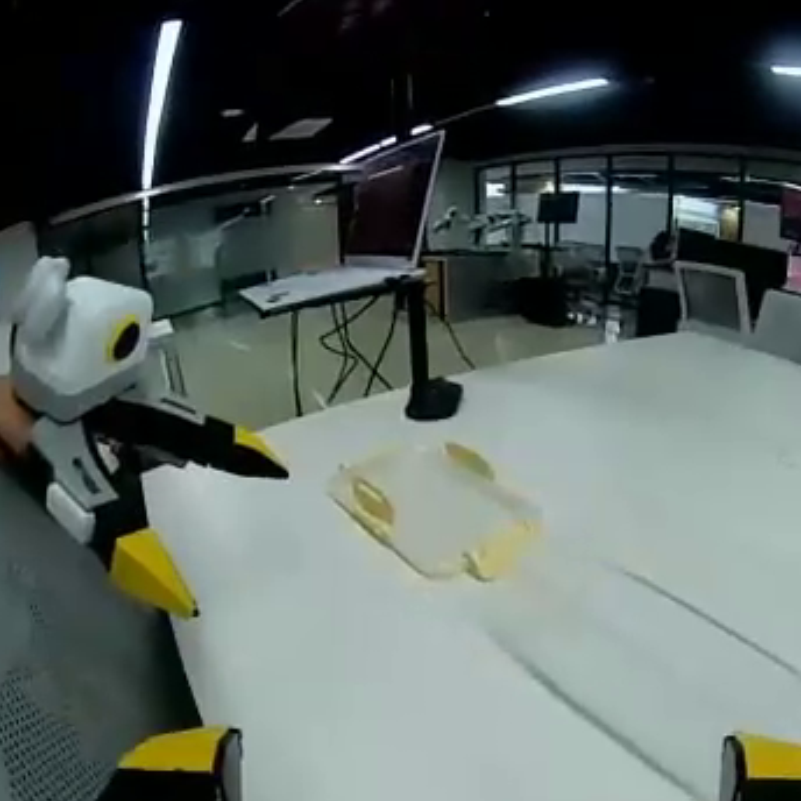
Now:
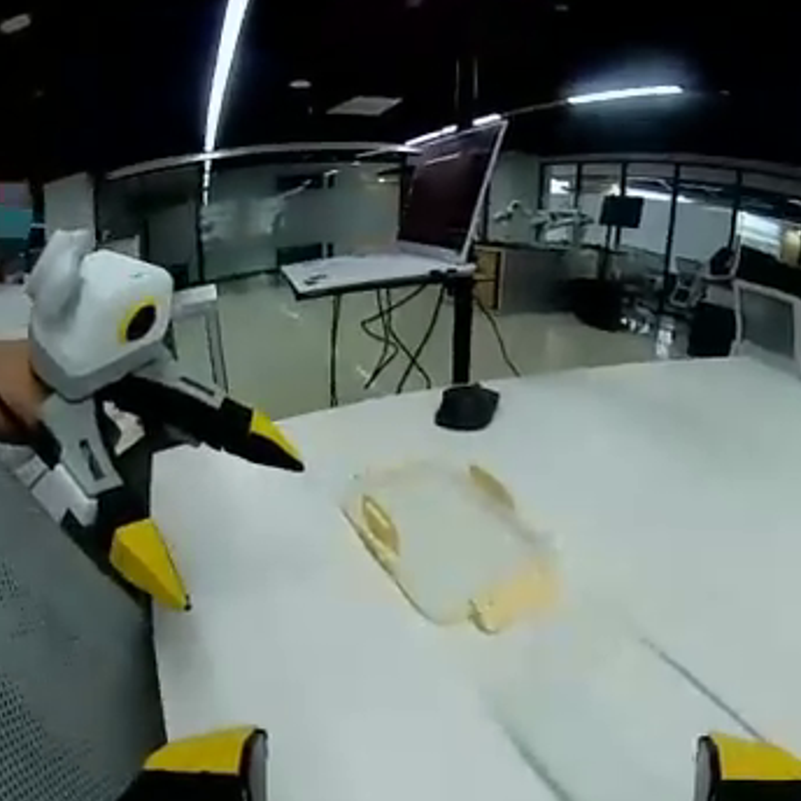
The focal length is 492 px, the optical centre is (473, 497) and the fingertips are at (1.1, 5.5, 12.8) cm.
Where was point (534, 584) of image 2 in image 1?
[521, 537]
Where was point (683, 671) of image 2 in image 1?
[670, 594]
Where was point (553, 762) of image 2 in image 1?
[558, 678]
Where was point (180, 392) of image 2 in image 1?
[163, 412]
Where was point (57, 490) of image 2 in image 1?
[57, 503]
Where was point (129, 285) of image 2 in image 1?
[113, 304]
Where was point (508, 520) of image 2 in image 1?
[488, 491]
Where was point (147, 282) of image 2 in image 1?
[130, 301]
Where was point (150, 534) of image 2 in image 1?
[150, 542]
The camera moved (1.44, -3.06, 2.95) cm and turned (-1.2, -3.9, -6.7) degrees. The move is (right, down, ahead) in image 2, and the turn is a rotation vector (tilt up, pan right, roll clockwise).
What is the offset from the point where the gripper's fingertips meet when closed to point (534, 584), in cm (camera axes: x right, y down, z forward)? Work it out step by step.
Same point in image 1: (521, 537)
Lens distortion: small
Corrected for the turn = (521, 537) rotated by (1.2, 3.9, 6.7) degrees = (550, 534)
Parallax in y = 534 - 584 = -50 px
Pixels from centre = 534 - 497 = 37 px
Depth = (focal length · move down - pixels from centre · move ahead) / parallax = (492 · (-3.06) - 37 · 2.95) / (-50) = (-1505.52 - 109.15) / (-50) = -1614.67 / (-50) = 32.3 cm
Right of the camera = (x - centre x) · depth / focal length = (534 - 473) · 32.3 / 492 = 4.0 cm
Down from the camera = (y - centre y) · depth / focal length = (584 - 497) · 32.3 / 492 = 5.7 cm
Offset = (right, down, depth) - fingertips = (4.0, 5.7, 32.3) - (1.1, 5.5, 12.8) = (2.9, 0.2, 19.5) cm
Between the fingers? no
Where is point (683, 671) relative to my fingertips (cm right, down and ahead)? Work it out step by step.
Same point in image 1: (670, 594)
Lens distortion: too large to triangulate
Depth by eye ≈ 26.0 cm
Right of the camera ≈ 12.4 cm
Down from the camera ≈ 10.4 cm
Offset = (right, down, depth) - fingertips = (12.4, 10.4, 26.0) - (1.1, 5.5, 12.8) = (11.3, 4.9, 13.2) cm
Between the fingers? no
